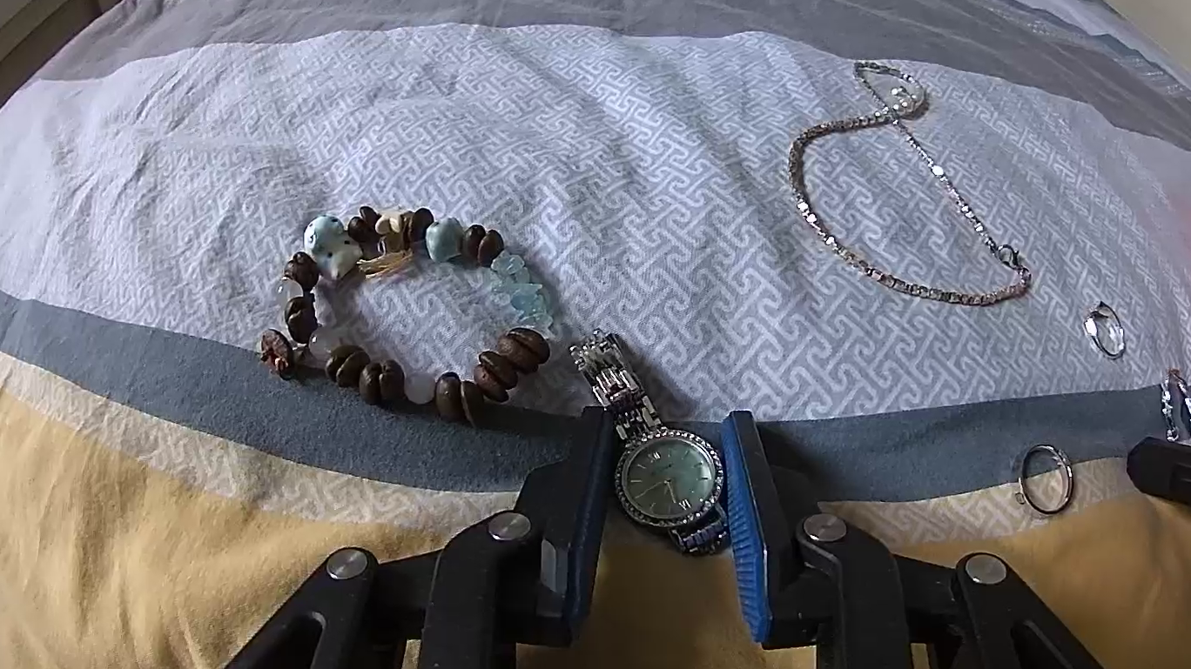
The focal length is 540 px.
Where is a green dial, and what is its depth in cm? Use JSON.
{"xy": [671, 475], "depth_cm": 10.3}
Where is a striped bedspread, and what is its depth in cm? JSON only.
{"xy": [575, 30], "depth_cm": 22.1}
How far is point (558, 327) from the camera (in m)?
0.123
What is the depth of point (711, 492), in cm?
10.0
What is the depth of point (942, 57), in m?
0.244
